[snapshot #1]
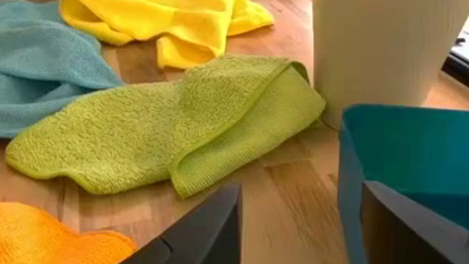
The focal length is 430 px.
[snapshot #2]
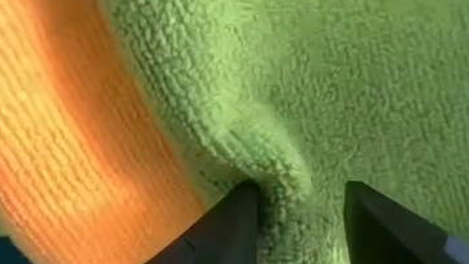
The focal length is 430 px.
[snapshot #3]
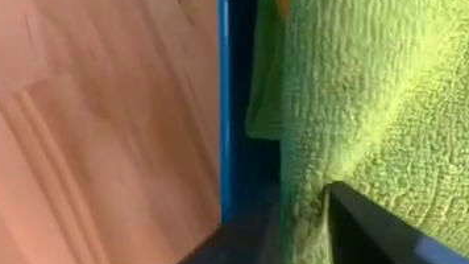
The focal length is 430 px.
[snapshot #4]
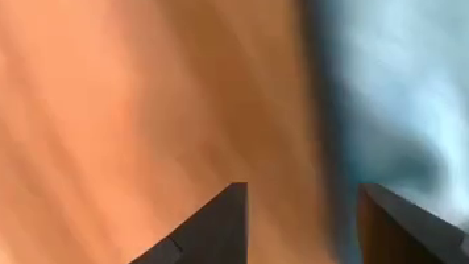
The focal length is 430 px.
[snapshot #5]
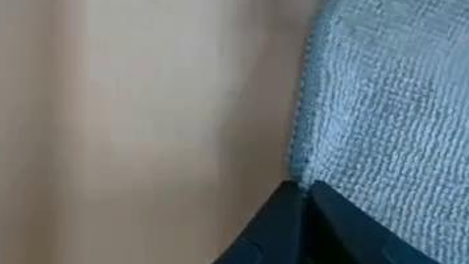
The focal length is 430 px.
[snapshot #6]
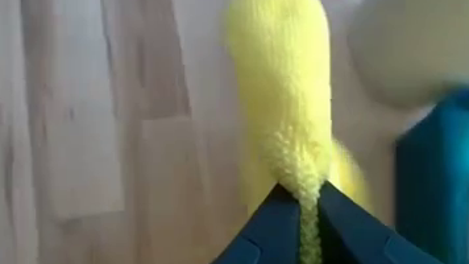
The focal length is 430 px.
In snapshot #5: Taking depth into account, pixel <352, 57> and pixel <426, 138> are 2.9 centimetres apart.
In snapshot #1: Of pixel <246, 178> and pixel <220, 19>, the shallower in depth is pixel <246, 178>.
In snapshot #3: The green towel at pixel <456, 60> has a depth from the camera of 12.4 centimetres.
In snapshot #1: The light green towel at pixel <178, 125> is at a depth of 32.6 centimetres.
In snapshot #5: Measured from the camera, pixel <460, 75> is 11.2 centimetres away.
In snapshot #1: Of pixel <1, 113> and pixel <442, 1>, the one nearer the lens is pixel <442, 1>.
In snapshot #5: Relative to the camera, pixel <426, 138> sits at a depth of 11.0 centimetres.
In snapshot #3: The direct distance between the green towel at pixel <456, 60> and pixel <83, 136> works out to 12.6 centimetres.
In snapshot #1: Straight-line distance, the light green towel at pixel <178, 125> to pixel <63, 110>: 9.7 centimetres.
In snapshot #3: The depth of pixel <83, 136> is 15.4 centimetres.
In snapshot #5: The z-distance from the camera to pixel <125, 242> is 10.6 centimetres.
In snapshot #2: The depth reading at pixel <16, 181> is 9.8 centimetres.
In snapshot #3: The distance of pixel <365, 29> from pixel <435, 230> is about 6.2 centimetres.
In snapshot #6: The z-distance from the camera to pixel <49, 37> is 25.2 centimetres.
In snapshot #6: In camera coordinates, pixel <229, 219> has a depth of 24.8 centimetres.
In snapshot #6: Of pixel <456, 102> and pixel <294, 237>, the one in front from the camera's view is pixel <294, 237>.
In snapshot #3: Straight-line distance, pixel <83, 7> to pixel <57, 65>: 2.2 centimetres.
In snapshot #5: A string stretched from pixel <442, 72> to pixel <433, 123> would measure 1.5 centimetres.
